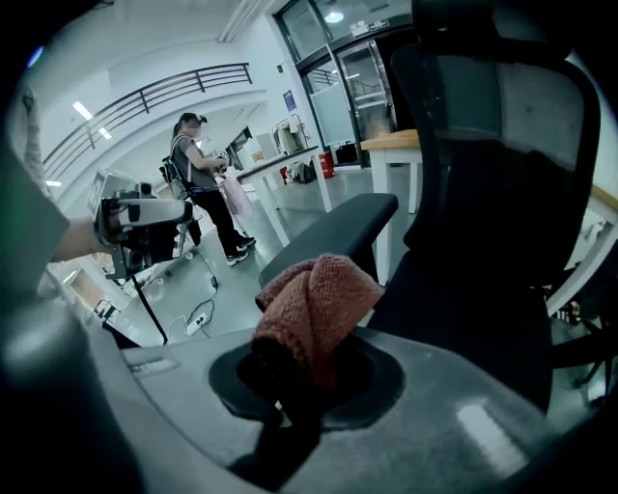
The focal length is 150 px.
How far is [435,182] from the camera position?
0.786ft

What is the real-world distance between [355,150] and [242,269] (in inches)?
123.38

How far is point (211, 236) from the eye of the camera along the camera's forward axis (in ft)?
8.194

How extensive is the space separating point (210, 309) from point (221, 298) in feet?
0.444

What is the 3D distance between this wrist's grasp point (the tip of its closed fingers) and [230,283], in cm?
143.3

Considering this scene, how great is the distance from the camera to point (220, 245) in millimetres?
2037

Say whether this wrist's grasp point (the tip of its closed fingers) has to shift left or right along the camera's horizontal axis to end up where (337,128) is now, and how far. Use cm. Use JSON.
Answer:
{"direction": "right", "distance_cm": 56.7}

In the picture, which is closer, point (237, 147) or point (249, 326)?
point (249, 326)

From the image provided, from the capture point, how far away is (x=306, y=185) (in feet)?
9.523

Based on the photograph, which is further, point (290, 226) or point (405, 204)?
point (290, 226)

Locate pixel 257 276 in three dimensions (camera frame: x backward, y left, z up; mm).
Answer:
(-1241, 470, -235)

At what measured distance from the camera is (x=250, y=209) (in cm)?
119.5

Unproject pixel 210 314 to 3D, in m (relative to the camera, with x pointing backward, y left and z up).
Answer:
(-1.058, 0.865, -0.553)

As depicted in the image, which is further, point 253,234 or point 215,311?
point 253,234

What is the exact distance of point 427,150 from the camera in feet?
0.737

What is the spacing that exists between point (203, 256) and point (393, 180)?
3.088 meters

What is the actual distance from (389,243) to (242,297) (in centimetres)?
110.8

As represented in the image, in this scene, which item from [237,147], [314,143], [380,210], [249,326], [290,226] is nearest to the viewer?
[380,210]

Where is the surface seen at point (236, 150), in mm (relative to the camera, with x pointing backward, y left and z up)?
(-5185, 3191, 4253)

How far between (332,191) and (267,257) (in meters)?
1.467

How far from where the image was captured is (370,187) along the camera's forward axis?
6.230 ft

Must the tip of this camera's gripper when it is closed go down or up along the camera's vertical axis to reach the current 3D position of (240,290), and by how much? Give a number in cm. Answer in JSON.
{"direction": "down", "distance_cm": 29.9}

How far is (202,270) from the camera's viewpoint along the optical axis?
5.446 ft

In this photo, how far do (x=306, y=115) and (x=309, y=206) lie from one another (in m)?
2.259

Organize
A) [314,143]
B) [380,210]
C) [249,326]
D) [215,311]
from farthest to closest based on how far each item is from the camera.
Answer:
[314,143] → [215,311] → [249,326] → [380,210]

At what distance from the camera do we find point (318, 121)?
102.91 inches

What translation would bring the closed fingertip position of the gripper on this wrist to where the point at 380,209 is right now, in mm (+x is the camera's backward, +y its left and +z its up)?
(-74, -100, 106)
